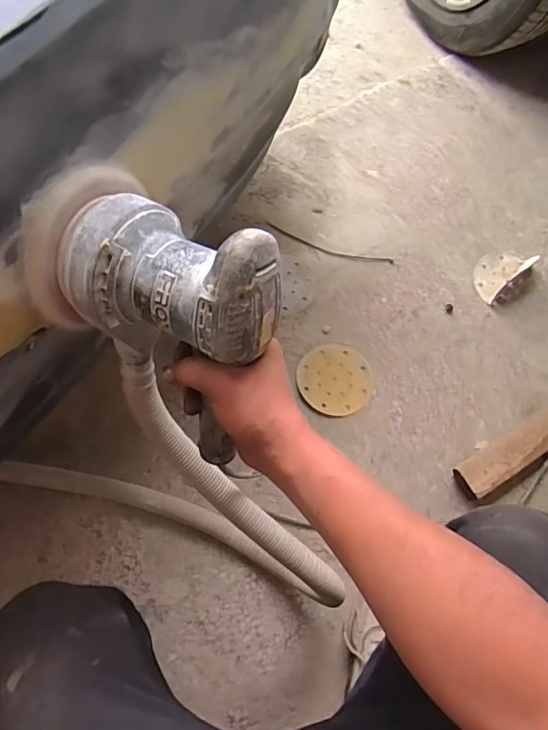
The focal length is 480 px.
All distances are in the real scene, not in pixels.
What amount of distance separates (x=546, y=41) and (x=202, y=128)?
1166 millimetres

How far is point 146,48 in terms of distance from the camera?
0.384 metres

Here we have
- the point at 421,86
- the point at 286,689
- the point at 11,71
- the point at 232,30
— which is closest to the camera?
the point at 11,71

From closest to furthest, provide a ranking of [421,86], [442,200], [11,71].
[11,71] < [442,200] < [421,86]

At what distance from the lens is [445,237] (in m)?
1.073

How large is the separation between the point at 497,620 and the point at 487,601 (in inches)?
0.44

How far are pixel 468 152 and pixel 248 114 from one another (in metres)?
0.791

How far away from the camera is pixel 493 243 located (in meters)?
1.055

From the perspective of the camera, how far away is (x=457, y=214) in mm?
1096

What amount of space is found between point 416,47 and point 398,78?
14.5 centimetres

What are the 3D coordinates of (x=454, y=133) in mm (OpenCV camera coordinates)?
(433, -558, 1177)

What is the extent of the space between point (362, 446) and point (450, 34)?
108.9cm

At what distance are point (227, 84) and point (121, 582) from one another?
732mm

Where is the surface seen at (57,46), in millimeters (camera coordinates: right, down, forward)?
(-141, -207, 317)

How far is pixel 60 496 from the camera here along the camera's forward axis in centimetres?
81.8

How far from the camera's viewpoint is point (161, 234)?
0.382 meters

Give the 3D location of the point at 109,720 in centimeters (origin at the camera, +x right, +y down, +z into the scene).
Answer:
(-15.1, 32.7, 43.6)

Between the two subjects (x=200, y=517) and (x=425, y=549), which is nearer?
(x=425, y=549)

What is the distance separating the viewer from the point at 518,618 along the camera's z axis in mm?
289

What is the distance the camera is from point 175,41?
1.340 ft

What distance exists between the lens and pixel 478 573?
31.1 centimetres

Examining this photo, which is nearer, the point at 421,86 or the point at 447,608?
the point at 447,608

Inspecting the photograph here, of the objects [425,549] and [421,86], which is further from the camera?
[421,86]
